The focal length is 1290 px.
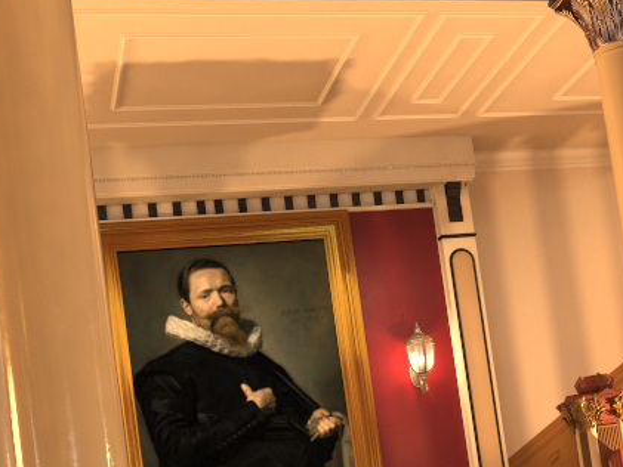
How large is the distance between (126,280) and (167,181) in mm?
1006

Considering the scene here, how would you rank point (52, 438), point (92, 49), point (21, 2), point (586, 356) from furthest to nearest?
point (586, 356) → point (92, 49) → point (21, 2) → point (52, 438)

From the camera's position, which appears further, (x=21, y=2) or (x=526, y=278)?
(x=526, y=278)

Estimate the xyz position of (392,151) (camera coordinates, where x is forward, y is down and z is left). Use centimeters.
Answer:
(1322, -81, -81)

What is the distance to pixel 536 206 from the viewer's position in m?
14.1

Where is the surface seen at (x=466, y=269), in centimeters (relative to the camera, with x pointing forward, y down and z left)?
(1333, 36, -159)

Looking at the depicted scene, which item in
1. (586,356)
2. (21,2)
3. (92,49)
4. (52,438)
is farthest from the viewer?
(586,356)

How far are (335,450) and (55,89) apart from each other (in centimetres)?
851

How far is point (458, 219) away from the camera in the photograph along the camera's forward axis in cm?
1346

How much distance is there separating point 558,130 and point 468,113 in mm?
1349

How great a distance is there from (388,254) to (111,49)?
12.9 ft

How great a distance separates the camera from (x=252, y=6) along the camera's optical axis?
10.0 metres

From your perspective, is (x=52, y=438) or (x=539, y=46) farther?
(x=539, y=46)

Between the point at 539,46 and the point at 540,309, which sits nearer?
the point at 539,46

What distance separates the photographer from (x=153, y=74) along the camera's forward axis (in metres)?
11.1

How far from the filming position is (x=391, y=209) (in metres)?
13.4

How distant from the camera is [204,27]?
10291mm

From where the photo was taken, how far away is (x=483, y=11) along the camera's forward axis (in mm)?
10465

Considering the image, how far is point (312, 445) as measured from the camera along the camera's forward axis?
12622mm

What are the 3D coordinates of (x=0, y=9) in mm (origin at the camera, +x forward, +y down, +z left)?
(4638, -709, 997)

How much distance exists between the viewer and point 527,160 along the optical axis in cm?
1418

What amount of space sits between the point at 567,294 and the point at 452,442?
2.20 metres

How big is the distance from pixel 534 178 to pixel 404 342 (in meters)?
2.61
